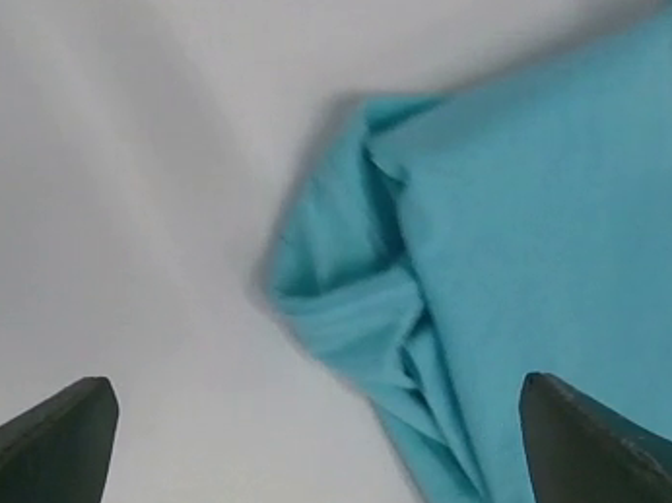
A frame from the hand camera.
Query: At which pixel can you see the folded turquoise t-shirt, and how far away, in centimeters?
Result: (x=645, y=282), 27.5 centimeters
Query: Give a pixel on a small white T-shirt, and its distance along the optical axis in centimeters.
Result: This image doesn't seem to have a small white T-shirt in it.
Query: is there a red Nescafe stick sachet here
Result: nope
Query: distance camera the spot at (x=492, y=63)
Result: 26.2 centimeters
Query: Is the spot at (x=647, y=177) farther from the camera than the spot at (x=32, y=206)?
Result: yep
